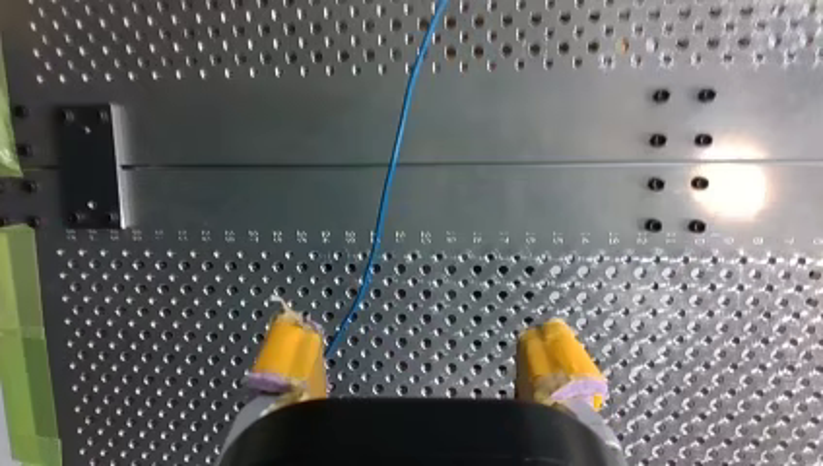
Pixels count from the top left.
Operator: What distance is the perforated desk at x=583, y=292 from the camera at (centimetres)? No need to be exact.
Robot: Its depth is about 44 centimetres.
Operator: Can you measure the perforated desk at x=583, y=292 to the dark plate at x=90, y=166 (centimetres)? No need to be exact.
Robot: Roughly 40 centimetres.
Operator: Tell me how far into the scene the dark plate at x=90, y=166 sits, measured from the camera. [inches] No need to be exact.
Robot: Close to 19 inches.
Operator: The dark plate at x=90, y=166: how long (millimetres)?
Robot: Around 97 millimetres, longest side.
